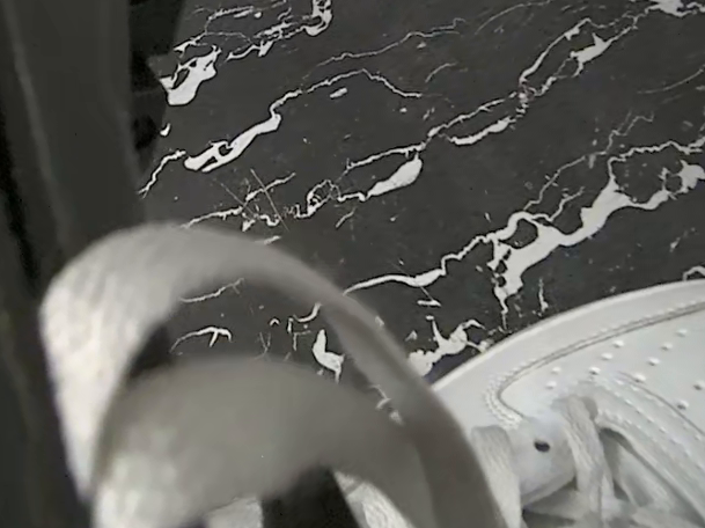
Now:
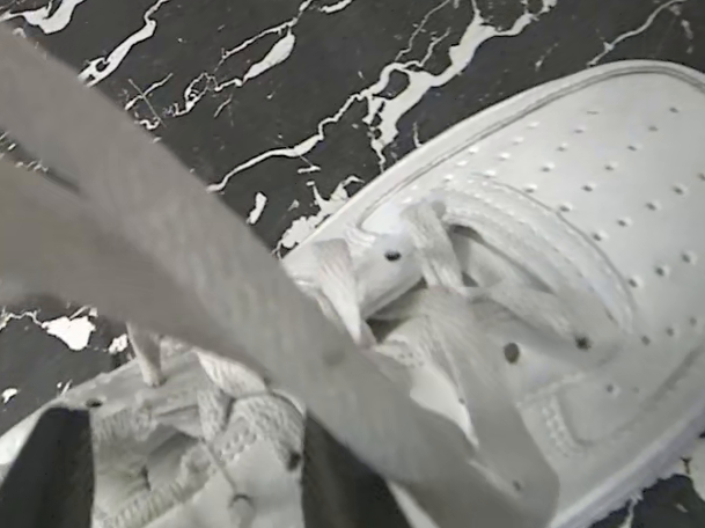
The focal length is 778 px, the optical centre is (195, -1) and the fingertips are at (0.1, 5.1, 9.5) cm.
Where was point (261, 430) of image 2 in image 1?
out of view
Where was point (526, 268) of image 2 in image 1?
[680, 494]
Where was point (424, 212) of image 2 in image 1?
[575, 408]
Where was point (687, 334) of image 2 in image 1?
out of view
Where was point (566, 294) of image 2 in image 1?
out of view
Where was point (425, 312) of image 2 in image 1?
[578, 517]
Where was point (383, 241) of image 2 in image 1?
[531, 426]
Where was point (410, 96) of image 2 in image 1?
[537, 250]
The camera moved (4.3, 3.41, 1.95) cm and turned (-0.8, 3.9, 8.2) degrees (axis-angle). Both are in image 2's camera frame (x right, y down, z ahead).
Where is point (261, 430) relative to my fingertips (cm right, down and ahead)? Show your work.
Same point in image 1: out of view, so can't triangulate
Estimated depth ≈ 15.2 cm
Right of the camera ≈ 1.3 cm
Down from the camera ≈ 7.8 cm
Offset = (right, down, depth) - fingertips = (1.3, 7.8, 15.2) - (0.1, 5.1, 9.5) = (1.2, 2.7, 5.7) cm
If I closed now, would that point be between the fingertips? no
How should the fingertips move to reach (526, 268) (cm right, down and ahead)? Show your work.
Same point in image 1: (680, 494)
Lens distortion: small
Without the rotation = (680, 494) rotated by (0.8, -3.9, -8.2) degrees = (667, 392)
Shift in x = 667 - 526 = 141 px
Pixels from centre = 667 - 195 = 472 px
Depth = (focal length × move right - pixels from centre × move ahead) / shift = (778 × 4.3 - 472 × 1.95) / 141 = (3345.4 - 920.4) / 141 = 2425 / 141 = 17.2 cm
Right of the camera ≈ 7.3 cm
Down from the camera ≈ 5.5 cm
Offset = (right, down, depth) - fingertips = (7.3, 5.5, 17.2) - (0.1, 5.1, 9.5) = (7.2, 0.4, 7.7) cm
If I closed now, would that point be between the fingertips? no
